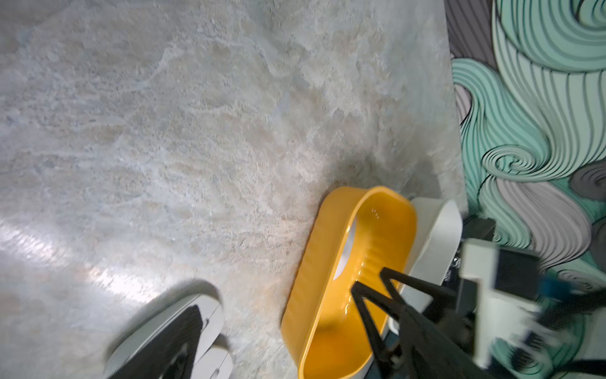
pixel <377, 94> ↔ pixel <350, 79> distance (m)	0.059
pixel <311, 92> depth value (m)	0.241
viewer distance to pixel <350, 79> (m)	0.271
